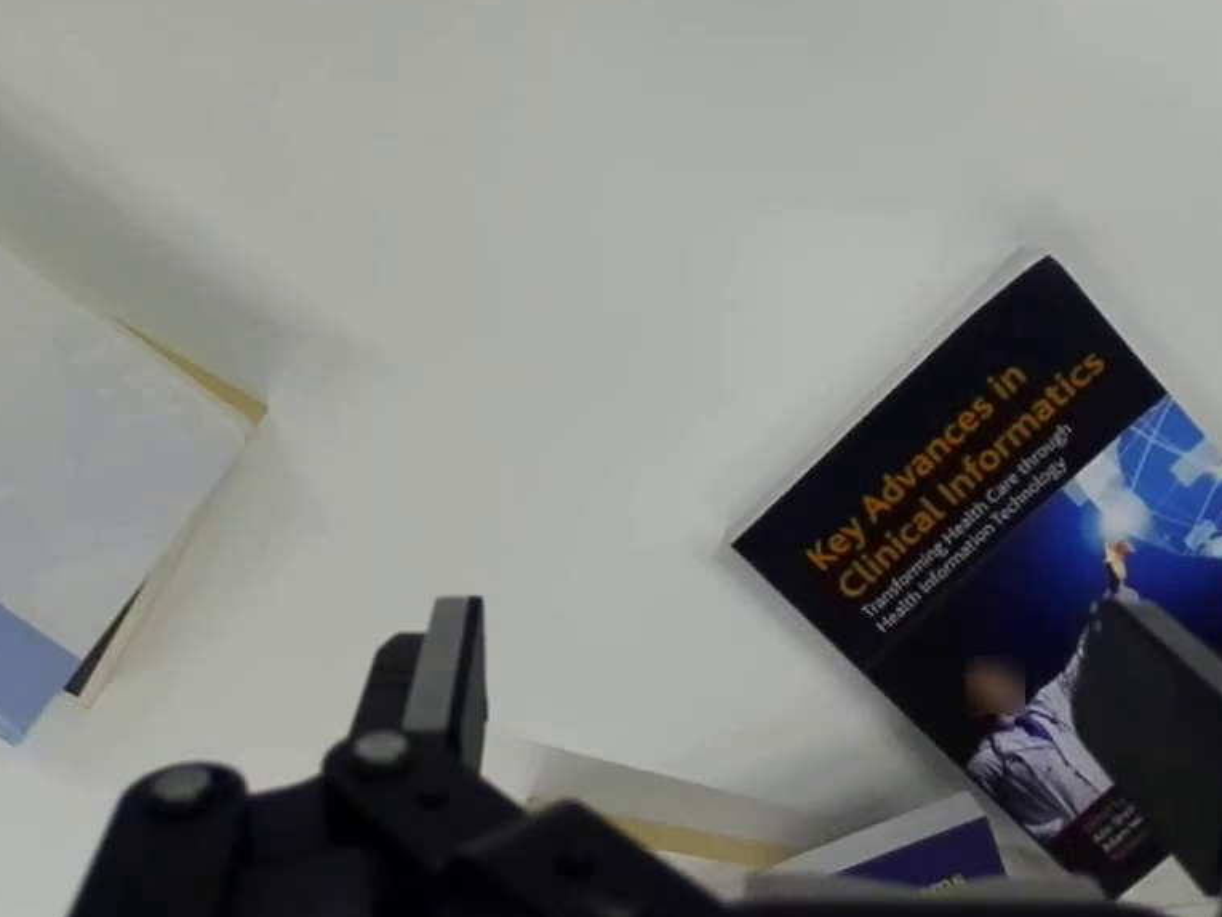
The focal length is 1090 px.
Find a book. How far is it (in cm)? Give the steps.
Pixel: (1021, 490)
Edge pixels: (912, 719), (1219, 453)
Size in pixels = sqrt((1219 - 912)^2 + (719 - 453)^2) = 406 px
Real size: about 15.1 cm
Distance = focal length * real size / size in pixels = 1090 * 15.1 / 406 = 40.5 cm
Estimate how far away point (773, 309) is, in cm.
40.1
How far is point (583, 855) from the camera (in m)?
0.092
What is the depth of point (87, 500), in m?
0.373
